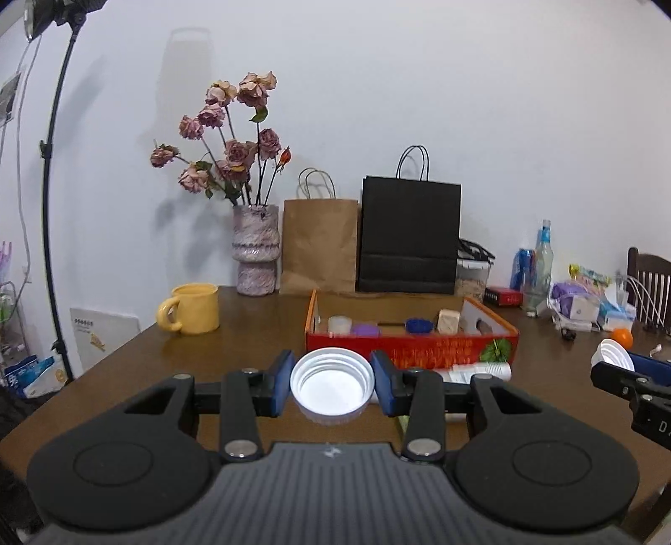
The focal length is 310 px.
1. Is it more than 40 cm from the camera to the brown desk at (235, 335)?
yes
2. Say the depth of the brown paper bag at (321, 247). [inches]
32.8 in
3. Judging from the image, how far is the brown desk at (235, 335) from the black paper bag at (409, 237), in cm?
48.1 cm
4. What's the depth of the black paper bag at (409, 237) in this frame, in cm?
77.3 cm
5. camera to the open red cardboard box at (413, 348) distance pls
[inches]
16.5 in
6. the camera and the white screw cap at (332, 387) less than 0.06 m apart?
no
